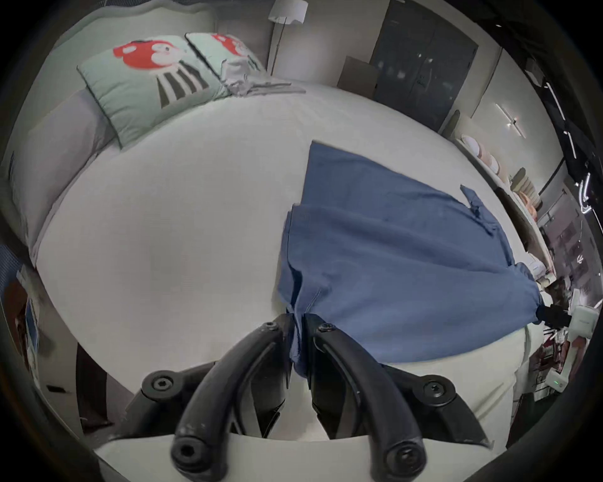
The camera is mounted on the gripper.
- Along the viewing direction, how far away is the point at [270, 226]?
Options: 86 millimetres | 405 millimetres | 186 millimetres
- 186 millimetres
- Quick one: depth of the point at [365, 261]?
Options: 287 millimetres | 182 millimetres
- 182 millimetres
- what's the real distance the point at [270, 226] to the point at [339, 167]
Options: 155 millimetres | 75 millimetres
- 155 millimetres
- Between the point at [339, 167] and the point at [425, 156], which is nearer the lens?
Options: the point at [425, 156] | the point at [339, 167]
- the point at [339, 167]
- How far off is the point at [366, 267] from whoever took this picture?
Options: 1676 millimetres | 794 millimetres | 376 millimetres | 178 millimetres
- 178 millimetres
